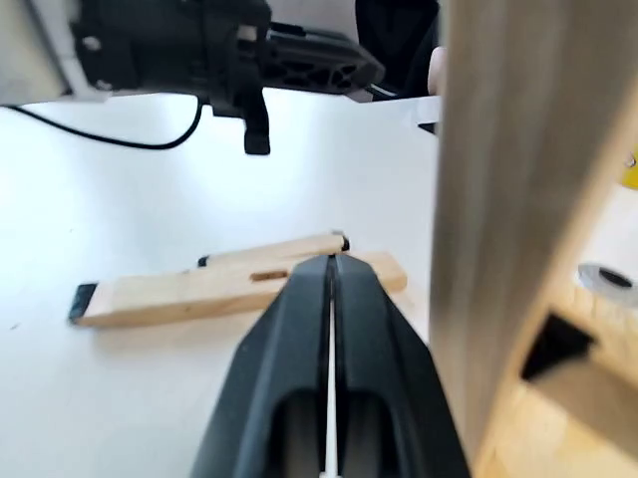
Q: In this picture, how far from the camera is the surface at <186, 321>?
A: About 22.3 cm
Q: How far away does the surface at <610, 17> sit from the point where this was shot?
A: About 5.5 cm
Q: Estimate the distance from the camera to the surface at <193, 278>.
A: About 22.7 cm
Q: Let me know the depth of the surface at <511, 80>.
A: About 7.3 cm
